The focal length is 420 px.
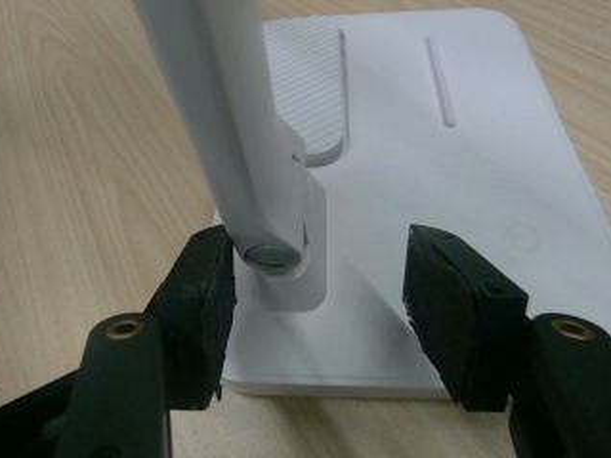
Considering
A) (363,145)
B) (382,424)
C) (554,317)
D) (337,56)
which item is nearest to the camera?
(554,317)

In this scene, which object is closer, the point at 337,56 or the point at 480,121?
the point at 480,121

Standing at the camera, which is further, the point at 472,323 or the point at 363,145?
the point at 363,145

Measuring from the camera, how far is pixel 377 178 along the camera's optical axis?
0.512 ft

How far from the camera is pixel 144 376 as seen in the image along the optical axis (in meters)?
0.055

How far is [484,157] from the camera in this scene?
15.7cm

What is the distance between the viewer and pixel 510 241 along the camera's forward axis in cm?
12.7

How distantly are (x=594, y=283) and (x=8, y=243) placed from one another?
20.4cm

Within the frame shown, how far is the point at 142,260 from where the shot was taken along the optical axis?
15.2 cm

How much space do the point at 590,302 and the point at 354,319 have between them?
5.8 centimetres

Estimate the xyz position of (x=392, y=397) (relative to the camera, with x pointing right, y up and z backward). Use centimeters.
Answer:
(2.4, -4.8, -11.8)

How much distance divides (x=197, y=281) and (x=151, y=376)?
2.1 cm

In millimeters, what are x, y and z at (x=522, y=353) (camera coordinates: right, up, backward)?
(36, -21, -70)

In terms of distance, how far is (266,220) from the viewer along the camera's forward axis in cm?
8.2

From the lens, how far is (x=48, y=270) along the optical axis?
0.503 ft

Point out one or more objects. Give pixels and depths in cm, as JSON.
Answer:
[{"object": "hinge", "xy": [272, 256], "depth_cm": 9.3}]

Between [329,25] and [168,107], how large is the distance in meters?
0.093

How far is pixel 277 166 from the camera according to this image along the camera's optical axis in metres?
0.076
